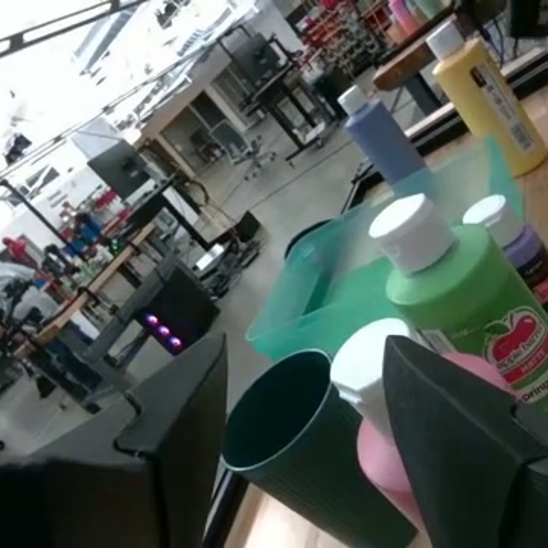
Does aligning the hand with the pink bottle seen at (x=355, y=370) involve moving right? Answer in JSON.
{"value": true}

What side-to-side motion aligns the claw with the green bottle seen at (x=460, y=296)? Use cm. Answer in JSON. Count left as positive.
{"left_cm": -6.2}

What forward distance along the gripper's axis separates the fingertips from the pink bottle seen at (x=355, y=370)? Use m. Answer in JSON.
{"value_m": 0.019}

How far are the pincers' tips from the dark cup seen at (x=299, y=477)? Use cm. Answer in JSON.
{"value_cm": 14.9}

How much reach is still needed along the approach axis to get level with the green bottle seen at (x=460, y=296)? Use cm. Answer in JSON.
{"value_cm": 7.7}

